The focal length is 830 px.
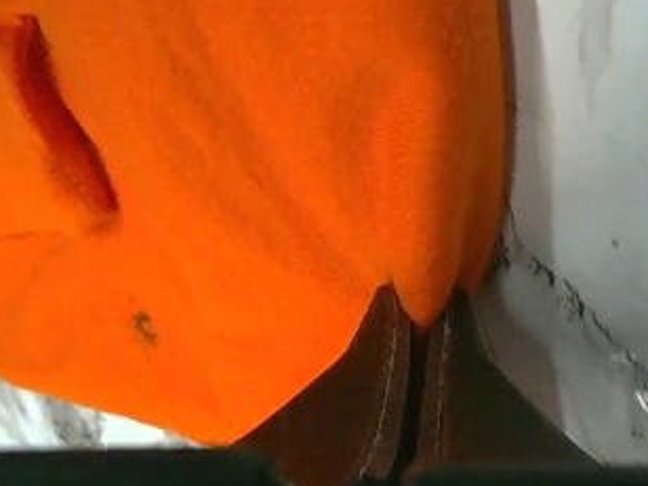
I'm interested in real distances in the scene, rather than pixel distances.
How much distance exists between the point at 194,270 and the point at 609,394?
9.0cm

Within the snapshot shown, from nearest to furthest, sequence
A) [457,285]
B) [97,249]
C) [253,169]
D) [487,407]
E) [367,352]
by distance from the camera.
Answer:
[487,407] < [367,352] < [457,285] < [253,169] < [97,249]

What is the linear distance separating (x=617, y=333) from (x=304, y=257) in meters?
0.060

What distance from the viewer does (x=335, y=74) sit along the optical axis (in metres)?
0.139

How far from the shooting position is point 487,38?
12.5cm

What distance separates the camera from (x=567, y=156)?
0.129 meters

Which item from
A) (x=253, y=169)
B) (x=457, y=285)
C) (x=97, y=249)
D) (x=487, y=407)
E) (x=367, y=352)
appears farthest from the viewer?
(x=97, y=249)

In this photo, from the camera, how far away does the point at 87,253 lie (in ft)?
0.754

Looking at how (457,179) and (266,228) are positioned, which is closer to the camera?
(457,179)

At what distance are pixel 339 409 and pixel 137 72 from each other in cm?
10.2

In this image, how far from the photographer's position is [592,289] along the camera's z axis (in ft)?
0.443

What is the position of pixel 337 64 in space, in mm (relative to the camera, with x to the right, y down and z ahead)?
(2, -30, 138)

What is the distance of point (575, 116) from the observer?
0.410ft

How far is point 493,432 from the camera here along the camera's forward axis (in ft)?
0.271

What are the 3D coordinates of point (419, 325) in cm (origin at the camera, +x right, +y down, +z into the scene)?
(1.5, 1.2, 12.4)

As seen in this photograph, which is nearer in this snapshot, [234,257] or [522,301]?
[522,301]

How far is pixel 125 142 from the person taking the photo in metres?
0.181

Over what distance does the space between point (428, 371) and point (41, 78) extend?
0.450ft

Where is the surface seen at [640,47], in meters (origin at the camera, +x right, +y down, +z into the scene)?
(0.046, -0.028, 0.113)

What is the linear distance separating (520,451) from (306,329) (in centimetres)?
9.3

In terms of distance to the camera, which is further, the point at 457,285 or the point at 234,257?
the point at 234,257

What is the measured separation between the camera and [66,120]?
0.203m

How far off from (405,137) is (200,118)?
2.02 inches
